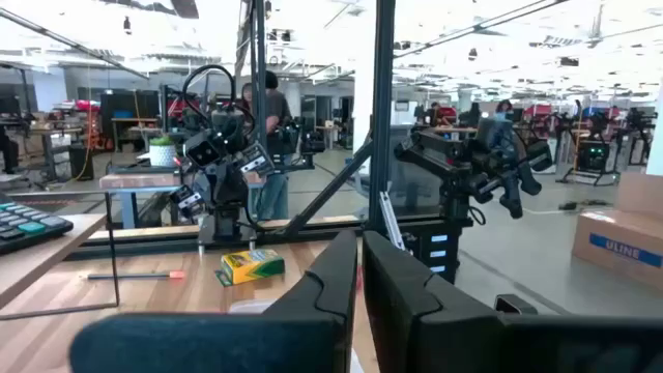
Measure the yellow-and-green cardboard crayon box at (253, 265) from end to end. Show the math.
Physical size ≈ 11.2 cm
Endpoints: (221, 271), (283, 260)
Apparent size = √((283 - 221)² + (271 - 260)²) = 63 px
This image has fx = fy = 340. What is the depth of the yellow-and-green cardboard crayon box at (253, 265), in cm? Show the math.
Depth = focal length × physical size / apparent size = 340 × 11.2 / 63 = 60.4 cm
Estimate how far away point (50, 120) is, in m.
3.902
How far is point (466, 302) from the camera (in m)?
0.063
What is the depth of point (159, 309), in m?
0.491
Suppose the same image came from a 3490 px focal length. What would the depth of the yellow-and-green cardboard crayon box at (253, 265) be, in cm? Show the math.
Depth = focal length × physical size / apparent size = 3490 × 11.2 / 63 = 620.4 cm
